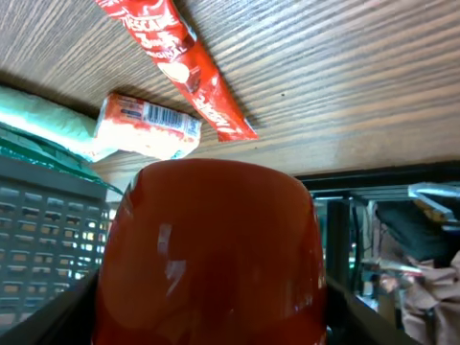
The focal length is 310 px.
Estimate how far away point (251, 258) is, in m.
0.069
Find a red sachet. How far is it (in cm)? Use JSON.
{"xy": [151, 20], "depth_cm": 13.5}
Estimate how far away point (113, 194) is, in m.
0.608
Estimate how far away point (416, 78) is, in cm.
16.2
